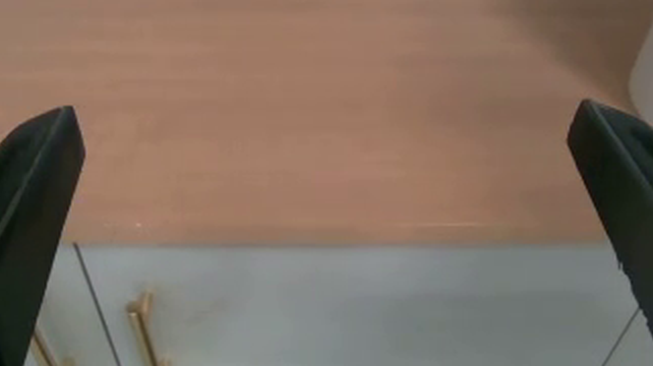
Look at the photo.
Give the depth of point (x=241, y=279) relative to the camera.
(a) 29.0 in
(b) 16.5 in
b
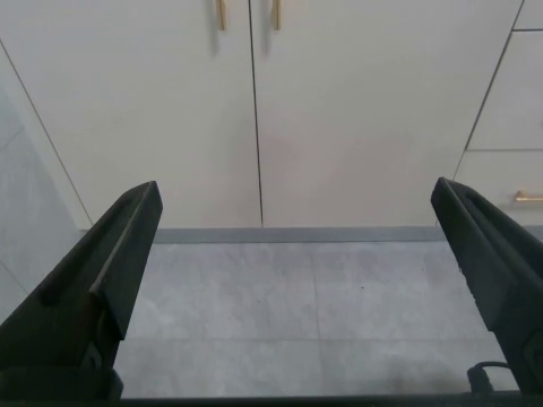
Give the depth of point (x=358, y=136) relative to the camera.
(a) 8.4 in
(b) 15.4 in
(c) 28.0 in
c
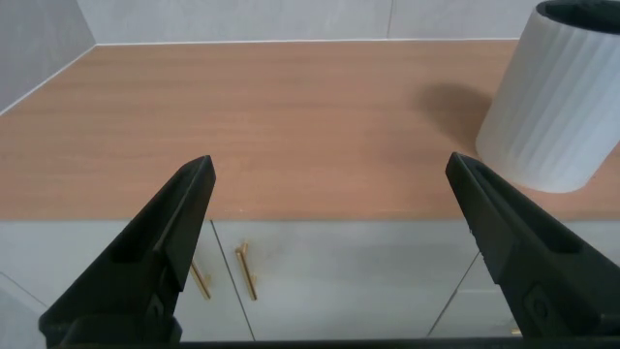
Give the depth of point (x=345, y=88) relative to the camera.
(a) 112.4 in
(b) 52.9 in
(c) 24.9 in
c
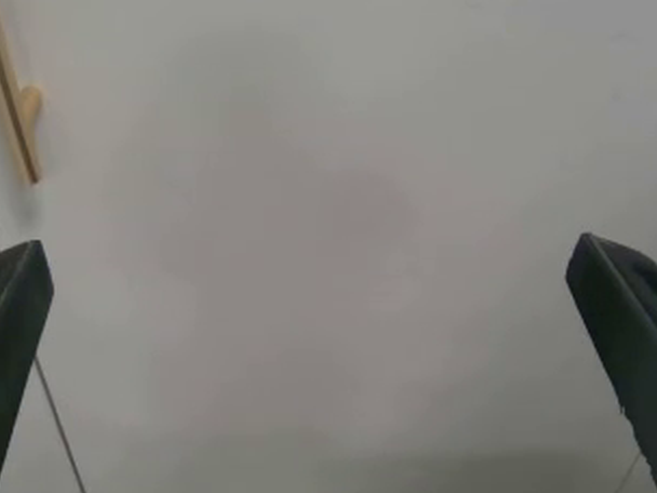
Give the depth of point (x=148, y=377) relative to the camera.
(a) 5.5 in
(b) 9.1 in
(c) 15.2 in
c
